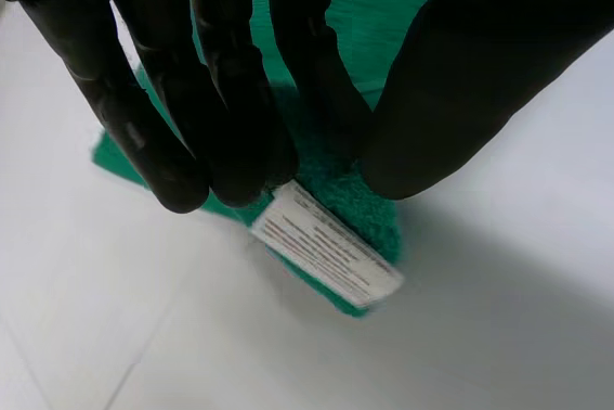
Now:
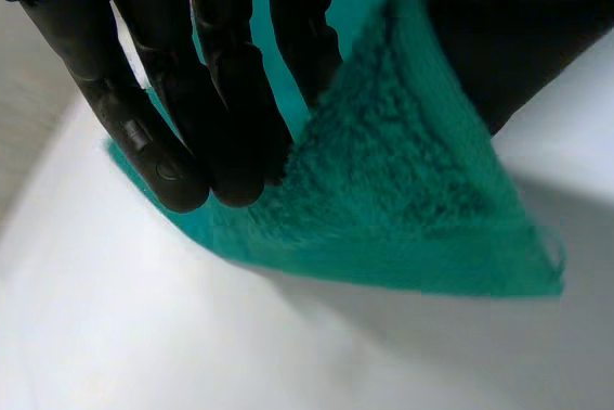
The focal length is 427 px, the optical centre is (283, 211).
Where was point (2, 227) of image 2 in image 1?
out of view
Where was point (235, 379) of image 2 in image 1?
[178, 257]
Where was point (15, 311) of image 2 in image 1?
out of view
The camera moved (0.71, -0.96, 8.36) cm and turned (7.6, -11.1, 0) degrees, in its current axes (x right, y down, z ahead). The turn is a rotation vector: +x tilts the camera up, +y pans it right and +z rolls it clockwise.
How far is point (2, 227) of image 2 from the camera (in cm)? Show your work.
In image 1: out of view, so can't triangulate
Depth by eye ≈ 59.5 cm
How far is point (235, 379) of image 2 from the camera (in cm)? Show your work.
In image 1: (178, 257)
Lens distortion: small
Without the rotation = (178, 257) rotated by (-7.6, 11.1, 0) degrees = (261, 313)
Shift in y = 313 - 379 = -66 px
Pixels from centre = 313 - 211 = 102 px
Depth = (focal length · move down - pixels from centre · move ahead) / shift = (427 · (-0.96) - 102 · 8.36) / (-66) = (-409.92 - 852.72) / (-66) = -1262.64 / (-66) = 19.1 cm
